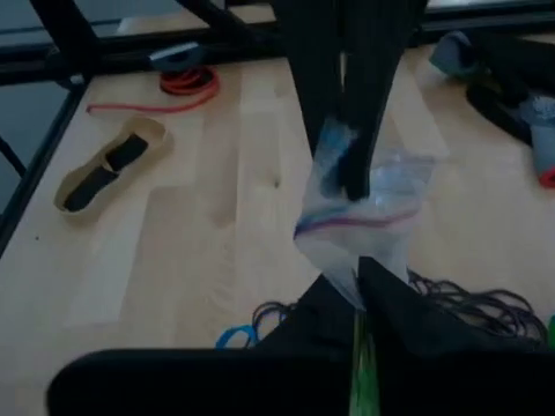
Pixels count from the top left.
<question>Give me the range from the camera to the spot at <83, 175>. Give it in m. Format: JSON</question>
<answer>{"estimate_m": 0.380}</answer>
<question>i need the depth for the spot at <76, 257>
Give it in m. Format: JSON</question>
<answer>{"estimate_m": 0.336}</answer>
<question>What's the distance to the spot at <244, 47> from the camera position (m)? Format: JSON</question>
<answer>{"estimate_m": 0.514}</answer>
<question>Camera-to-spot at <246, 244> range (m)? Format: JSON</question>
<answer>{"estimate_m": 0.322}</answer>
<question>How far away from the viewer does the spot at <331, 328> sit (m)? Format: JSON</question>
<answer>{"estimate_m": 0.064}</answer>
<question>Need depth of the spot at <431, 247> from the camera. Give it in m. Format: JSON</question>
<answer>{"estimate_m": 0.298}</answer>
<question>Find the depth of the spot at <5, 317>. Give it in m. Format: JSON</question>
<answer>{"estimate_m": 0.306}</answer>
<question>How far apart are the spot at <76, 257> and the spot at <246, 244> in real space, point to point (m)? Format: JSON</question>
<answer>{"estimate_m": 0.146}</answer>
